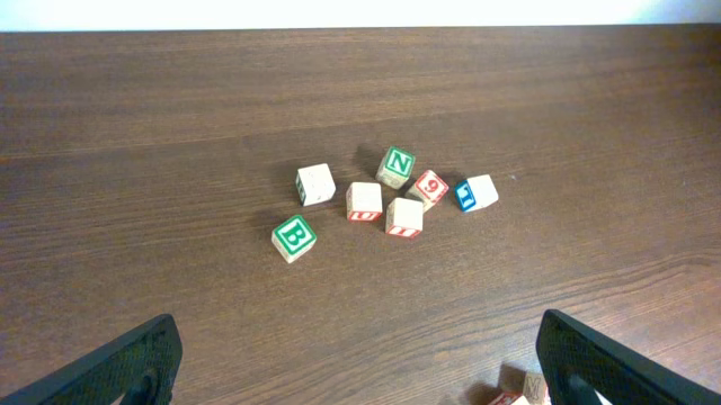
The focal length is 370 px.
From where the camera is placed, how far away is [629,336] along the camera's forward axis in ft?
1.392

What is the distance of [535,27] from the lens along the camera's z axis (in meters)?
0.600

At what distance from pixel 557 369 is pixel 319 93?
0.403 meters

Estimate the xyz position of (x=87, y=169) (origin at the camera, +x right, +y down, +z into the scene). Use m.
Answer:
(-0.256, -0.032, 0.338)

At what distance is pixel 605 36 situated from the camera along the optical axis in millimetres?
646

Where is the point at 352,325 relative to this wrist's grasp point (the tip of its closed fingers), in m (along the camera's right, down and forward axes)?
(-0.008, 0.082, 0.252)

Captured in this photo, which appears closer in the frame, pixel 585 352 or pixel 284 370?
pixel 585 352

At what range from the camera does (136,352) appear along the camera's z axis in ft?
0.250

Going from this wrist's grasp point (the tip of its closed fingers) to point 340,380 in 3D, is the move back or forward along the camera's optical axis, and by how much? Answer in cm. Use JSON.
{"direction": "forward", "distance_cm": 23.2}

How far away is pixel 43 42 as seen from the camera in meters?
0.372

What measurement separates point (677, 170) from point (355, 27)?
0.537 meters

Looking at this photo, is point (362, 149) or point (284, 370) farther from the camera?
point (362, 149)

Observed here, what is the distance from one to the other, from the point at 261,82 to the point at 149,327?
386 mm

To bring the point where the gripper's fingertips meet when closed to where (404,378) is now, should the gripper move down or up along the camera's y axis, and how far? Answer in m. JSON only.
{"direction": "down", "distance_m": 0.131}

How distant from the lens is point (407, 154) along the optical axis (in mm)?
399

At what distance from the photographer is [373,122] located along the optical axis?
0.443 metres

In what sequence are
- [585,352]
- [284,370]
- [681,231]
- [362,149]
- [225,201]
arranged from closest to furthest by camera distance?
[585,352] < [284,370] < [225,201] < [362,149] < [681,231]

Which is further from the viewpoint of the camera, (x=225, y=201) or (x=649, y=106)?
(x=649, y=106)

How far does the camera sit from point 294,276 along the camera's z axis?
35.1 centimetres

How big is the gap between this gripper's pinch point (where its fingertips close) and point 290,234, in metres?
0.246

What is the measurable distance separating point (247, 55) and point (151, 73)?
106mm

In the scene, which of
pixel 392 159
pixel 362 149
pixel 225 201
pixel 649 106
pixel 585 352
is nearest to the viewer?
pixel 585 352

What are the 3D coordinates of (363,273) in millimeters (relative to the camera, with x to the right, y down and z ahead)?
(2, 71, 369)

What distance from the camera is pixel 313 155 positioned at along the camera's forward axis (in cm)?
40.4

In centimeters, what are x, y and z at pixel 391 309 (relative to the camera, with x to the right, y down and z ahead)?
(3.0, 10.5, 36.3)

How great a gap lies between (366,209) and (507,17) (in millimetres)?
426

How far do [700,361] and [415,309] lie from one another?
37.0 centimetres
